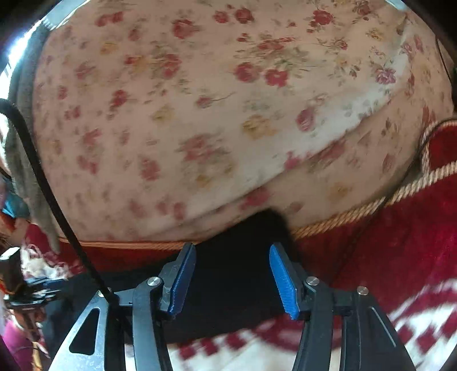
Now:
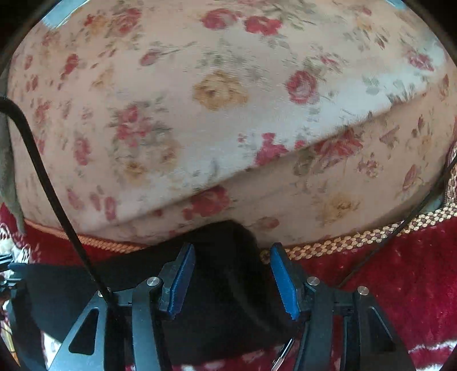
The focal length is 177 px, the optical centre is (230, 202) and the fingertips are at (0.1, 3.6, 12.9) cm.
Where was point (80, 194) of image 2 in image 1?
[145, 204]
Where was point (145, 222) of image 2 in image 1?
[209, 218]
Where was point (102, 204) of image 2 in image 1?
[170, 209]
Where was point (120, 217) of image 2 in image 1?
[187, 217]
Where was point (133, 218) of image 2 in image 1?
[198, 216]
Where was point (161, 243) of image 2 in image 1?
[215, 236]
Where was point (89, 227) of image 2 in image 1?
[153, 231]
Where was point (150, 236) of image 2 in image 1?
[210, 230]
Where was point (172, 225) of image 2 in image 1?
[231, 217]
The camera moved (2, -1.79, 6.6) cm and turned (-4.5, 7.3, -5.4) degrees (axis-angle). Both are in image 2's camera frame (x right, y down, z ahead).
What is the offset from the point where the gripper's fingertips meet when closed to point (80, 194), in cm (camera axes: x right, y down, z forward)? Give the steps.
Same point in image 1: (145, 204)
Lens distortion: too large to triangulate
Estimated depth: about 13.9 cm
Right of the camera: about -16.0 cm
Down from the camera: about -0.9 cm
Offset = (right, down, depth) - fingertips = (-16.0, -0.9, 13.9) - (0.1, 3.6, 12.9) = (-16.1, -4.5, 1.0) cm
Would the fingertips close on that exact spot? no
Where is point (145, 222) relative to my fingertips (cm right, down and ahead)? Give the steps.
Same point in image 1: (209, 218)
Lens distortion: too large to triangulate
Estimated depth: about 13.9 cm
Right of the camera: about -7.2 cm
Down from the camera: about 1.7 cm
Offset = (right, down, depth) - fingertips = (-7.2, 1.7, 13.9) - (0.1, 3.6, 12.9) = (-7.3, -1.9, 1.0) cm
Would the fingertips close on that exact spot? no
